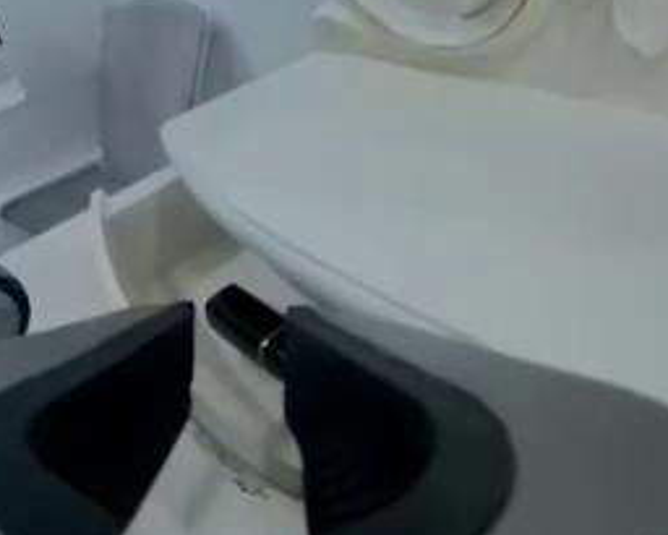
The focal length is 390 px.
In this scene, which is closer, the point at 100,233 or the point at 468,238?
the point at 468,238

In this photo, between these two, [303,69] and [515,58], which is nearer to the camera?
[515,58]

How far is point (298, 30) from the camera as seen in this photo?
0.944 feet

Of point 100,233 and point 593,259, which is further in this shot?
point 100,233

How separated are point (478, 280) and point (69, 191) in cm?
88.3

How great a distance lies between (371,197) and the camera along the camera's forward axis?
13.4 centimetres

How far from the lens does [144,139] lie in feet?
1.82

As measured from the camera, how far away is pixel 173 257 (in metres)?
0.22

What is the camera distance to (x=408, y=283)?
10.9 cm

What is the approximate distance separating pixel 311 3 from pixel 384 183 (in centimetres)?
21.1

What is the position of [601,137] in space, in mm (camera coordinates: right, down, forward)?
(105, -41, 139)

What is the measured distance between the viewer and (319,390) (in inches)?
3.76

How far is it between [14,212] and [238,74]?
0.66 m

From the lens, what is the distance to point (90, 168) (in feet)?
2.44

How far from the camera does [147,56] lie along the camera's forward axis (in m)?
0.46

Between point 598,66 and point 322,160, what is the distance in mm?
120

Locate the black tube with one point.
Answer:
[243,322]

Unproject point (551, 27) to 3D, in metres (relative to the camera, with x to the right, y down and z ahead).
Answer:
(0.096, -0.089, 0.137)
